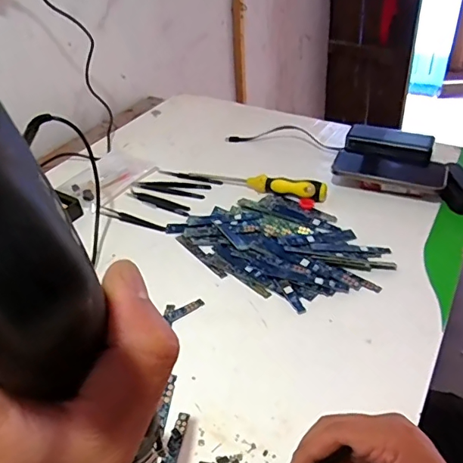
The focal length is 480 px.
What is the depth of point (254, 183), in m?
0.705
